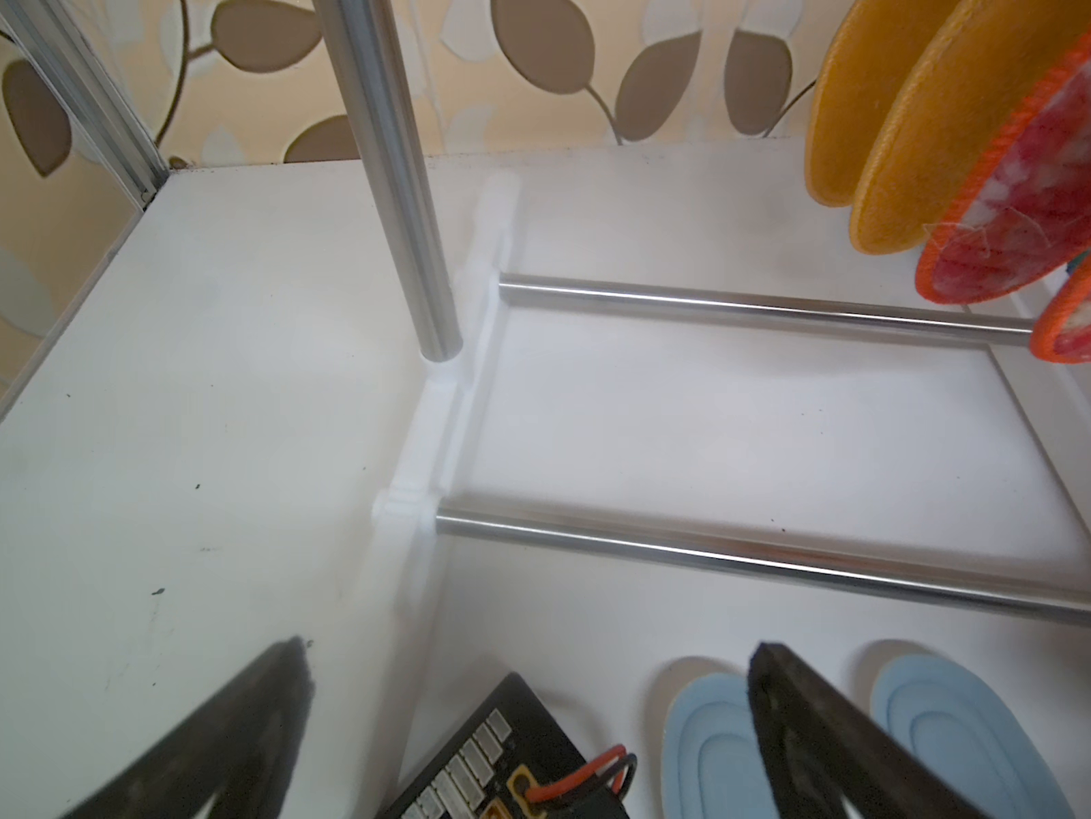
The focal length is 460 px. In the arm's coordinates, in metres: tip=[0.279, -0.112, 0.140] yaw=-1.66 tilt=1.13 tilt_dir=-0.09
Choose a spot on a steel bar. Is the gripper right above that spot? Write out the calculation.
Steel bar: pixel (869, 575)
Going straight down, the gripper lands at: (528, 724)
Error right in the image ≈ 0.155 m
Error up in the image ≈ 0.052 m
Image right, in the arm's axes = (cos(yaw), sin(yaw)) = (cos(-1.66), sin(-1.66)) = (-0.089, -0.996)
Image up, in the arm's axes = (-sin(yaw), cos(yaw)) = (0.996, -0.089)
Move = error right × image right + error up × image up = 0.155 × (-0.089, -0.996) + 0.052 × (0.996, -0.089) = (0.038, -0.159) m
New position = tip + move = (0.279, -0.112) + (0.038, -0.159) = (0.317, -0.271) m
Length of the move = √(0.038² + (-0.159)²) = 0.163 m
Lined up (within 0.02 m)? 0.163 ≥ 0.02, so no
